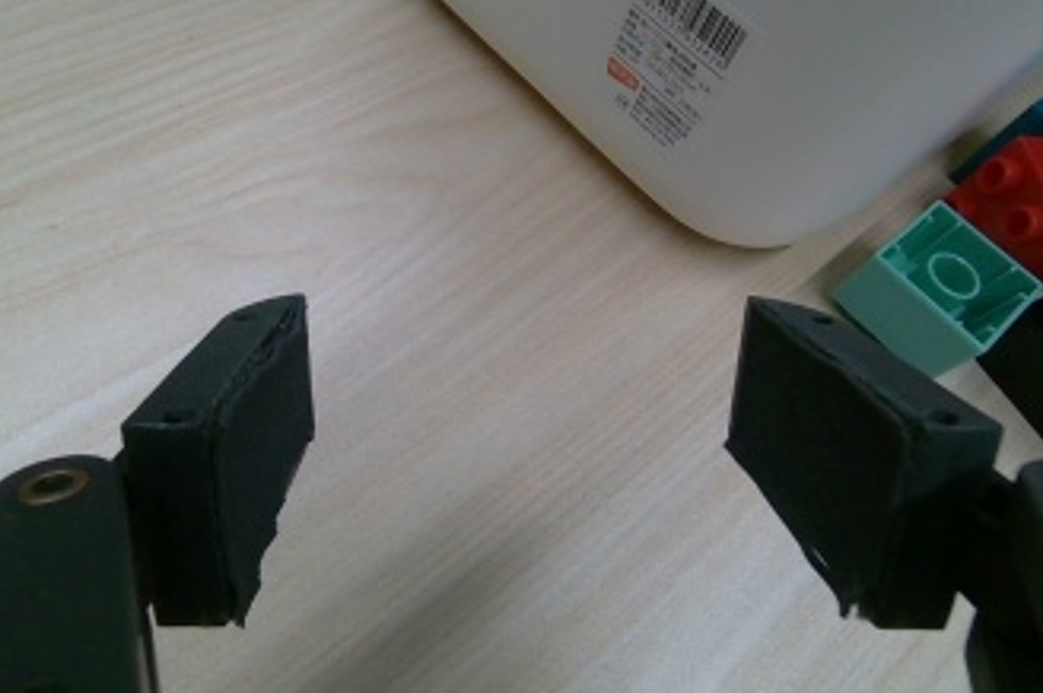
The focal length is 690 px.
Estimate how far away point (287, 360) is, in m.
0.09
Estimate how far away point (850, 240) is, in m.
0.20
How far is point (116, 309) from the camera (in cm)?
15.4
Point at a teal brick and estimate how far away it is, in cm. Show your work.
Location: (936, 294)
Edge pixels: (892, 246), (991, 345)
Apparent size = √((991 − 892)² + (345 − 246)²) = 140 px
Physical size ≈ 3.2 cm
Distance from the camera = focal length × physical size ÷ apparent size = 690 × 3.2 ÷ 140 = 15.8 cm
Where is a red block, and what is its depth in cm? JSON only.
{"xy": [1035, 198], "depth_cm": 17.3}
